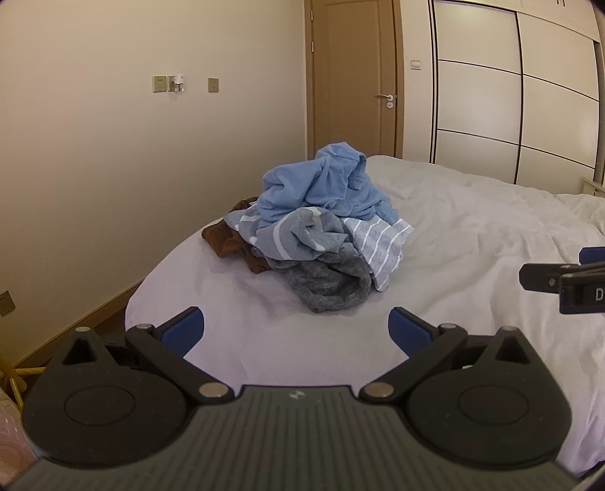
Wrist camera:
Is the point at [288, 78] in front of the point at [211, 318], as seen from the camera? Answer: No
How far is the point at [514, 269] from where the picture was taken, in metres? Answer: 0.45 m
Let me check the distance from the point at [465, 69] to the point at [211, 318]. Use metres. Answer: 2.81 m
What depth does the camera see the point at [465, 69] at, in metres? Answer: 1.84 m
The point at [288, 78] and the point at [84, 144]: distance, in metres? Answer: 2.03 m
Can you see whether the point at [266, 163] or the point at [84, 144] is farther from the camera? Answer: The point at [266, 163]
